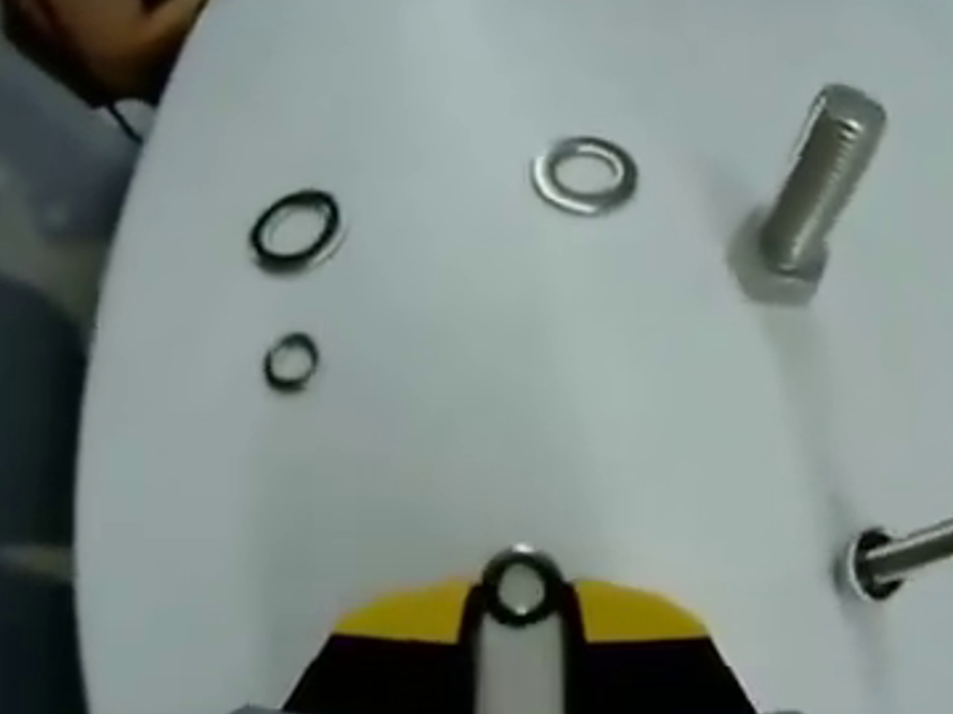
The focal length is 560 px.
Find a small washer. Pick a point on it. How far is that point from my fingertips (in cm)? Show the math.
Where the fingertips would meet: at (519, 595), depth ≈ 12.5 cm
Small washer: at (580, 147), depth ≈ 19.4 cm
Ahead = object depth - fingertip depth = 19.4 - 12.5 = 6.9 cm
Right of the fingertips ≈ 2.4 cm
Down from the fingertips ≈ -13.1 cm
Straight-line distance = √(ahead² + right² + down²) = √(6.9² + 2.4² + (-13.1)²) = 15.0 cm
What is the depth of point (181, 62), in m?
0.259
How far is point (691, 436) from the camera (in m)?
0.141
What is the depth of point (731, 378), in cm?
14.8
